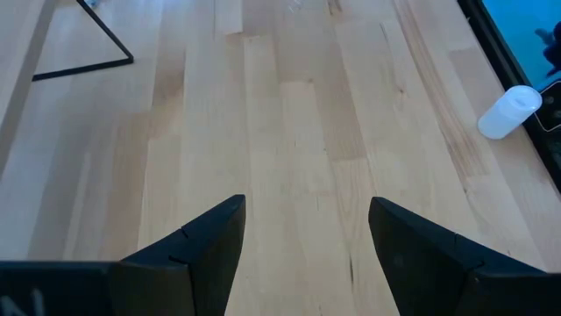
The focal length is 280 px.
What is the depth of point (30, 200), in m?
0.373
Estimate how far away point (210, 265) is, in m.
0.069
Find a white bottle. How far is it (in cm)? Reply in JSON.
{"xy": [507, 111], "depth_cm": 29.0}
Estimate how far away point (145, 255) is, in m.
0.061
